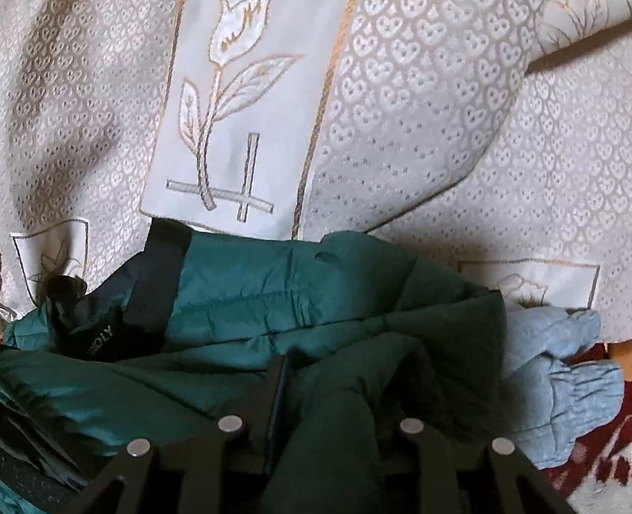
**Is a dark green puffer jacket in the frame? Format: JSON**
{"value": true}

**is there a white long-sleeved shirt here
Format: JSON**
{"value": false}

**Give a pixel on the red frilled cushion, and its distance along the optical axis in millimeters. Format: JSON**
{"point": null, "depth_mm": null}

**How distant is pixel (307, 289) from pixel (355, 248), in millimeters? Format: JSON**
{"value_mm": 33}

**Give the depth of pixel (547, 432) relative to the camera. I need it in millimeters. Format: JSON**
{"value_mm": 99}

